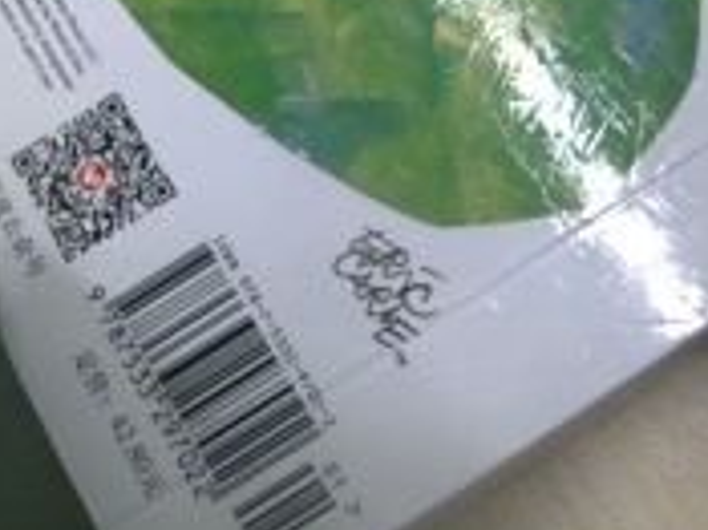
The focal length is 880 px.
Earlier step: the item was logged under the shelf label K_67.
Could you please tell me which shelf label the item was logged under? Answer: The item was logged under shelf label K_67.
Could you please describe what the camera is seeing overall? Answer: The view is a close-up of a glossy, mostly white back cover with a barcode, a QR code and a handwritten-style logo. Part of a green painted shape fills the upper area, and bright light reflects off the right side. The image is slightly blurry and tilted.
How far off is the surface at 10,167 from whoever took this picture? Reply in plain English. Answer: 11.1cm, roughly.
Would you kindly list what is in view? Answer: There is a book with a QR code, a barcode, a handwritten-style logo and green artwork on its cover.
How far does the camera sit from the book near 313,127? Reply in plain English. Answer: That's 10.8cm.
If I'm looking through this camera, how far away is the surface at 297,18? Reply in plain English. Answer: The surface at 297,18 sits about 11.1cm away.
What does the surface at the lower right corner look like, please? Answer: A plain beige surface
